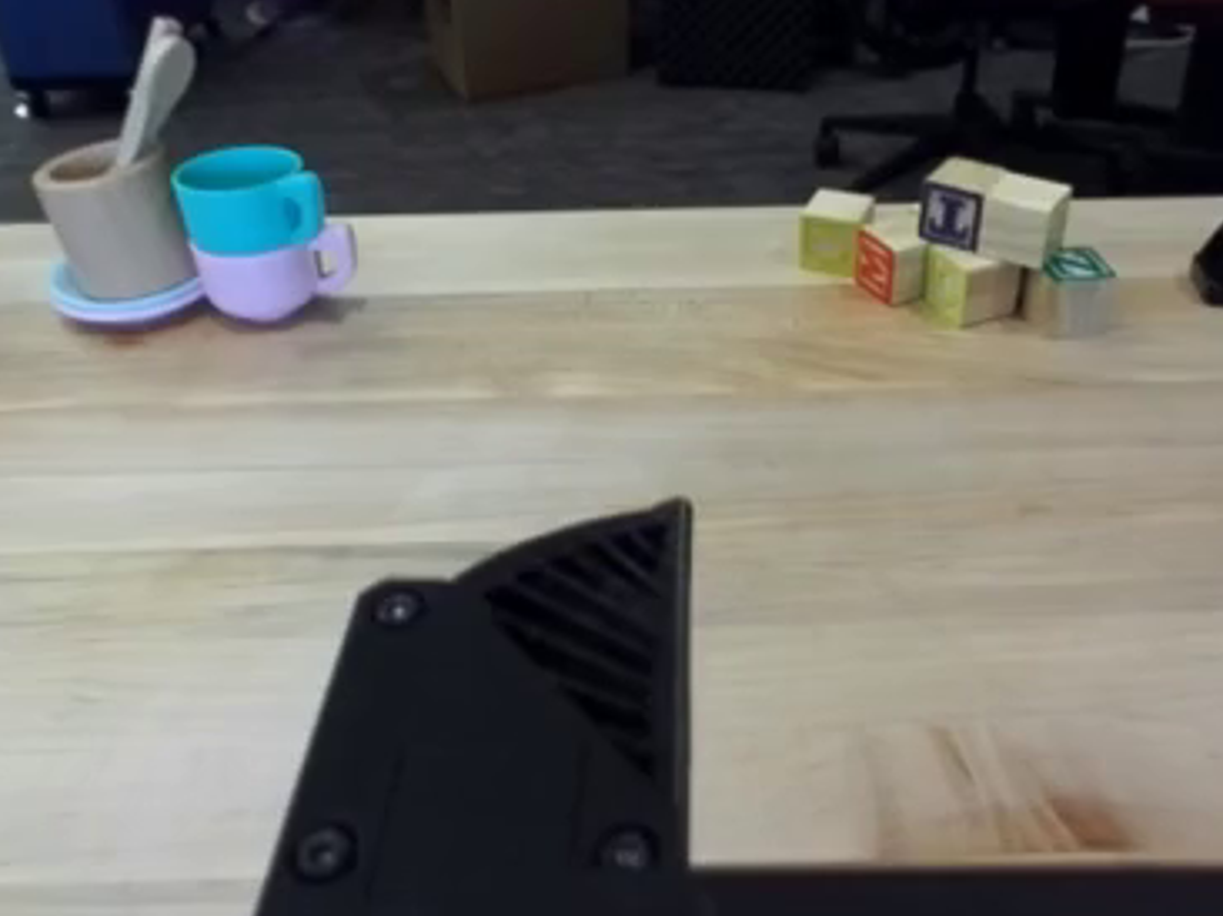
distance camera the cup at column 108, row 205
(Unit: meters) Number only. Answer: 0.537
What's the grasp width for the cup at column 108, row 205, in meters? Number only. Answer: 0.051
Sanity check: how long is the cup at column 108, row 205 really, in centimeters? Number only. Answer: 7.7
